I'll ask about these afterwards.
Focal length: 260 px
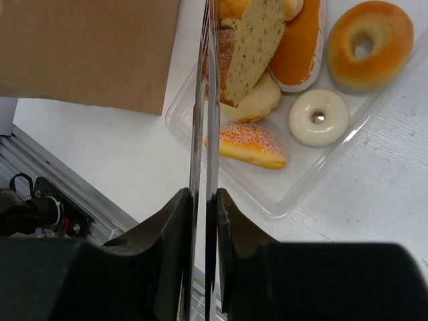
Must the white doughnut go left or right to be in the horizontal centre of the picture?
left
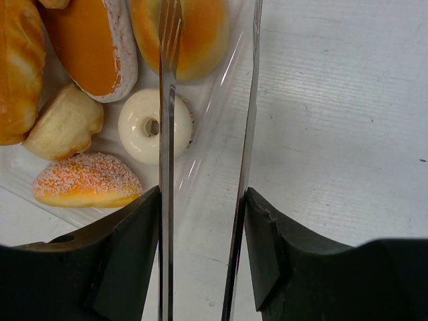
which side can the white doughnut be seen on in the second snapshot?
left
